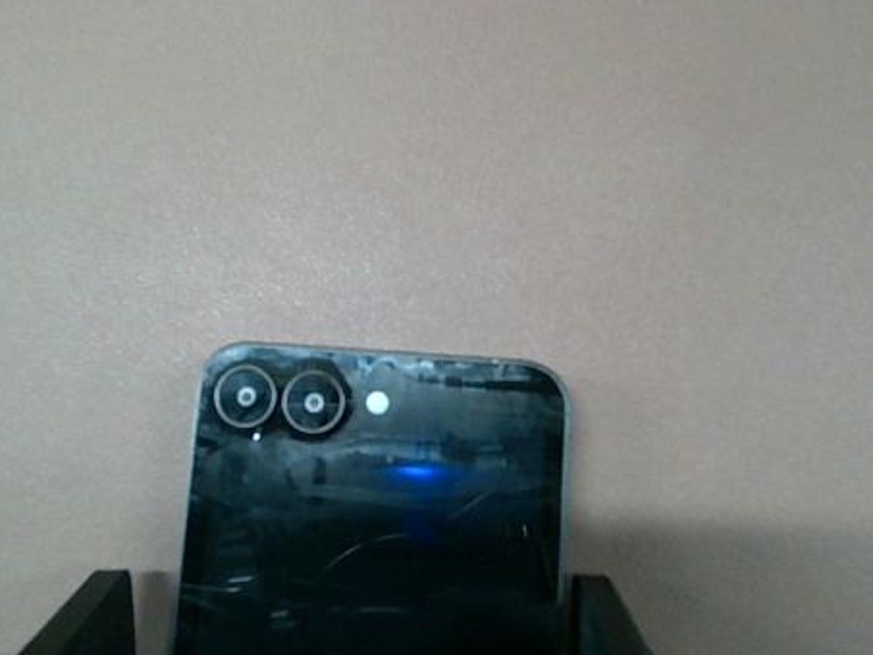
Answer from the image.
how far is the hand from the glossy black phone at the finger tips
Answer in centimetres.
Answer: It's 2.2 centimeters.
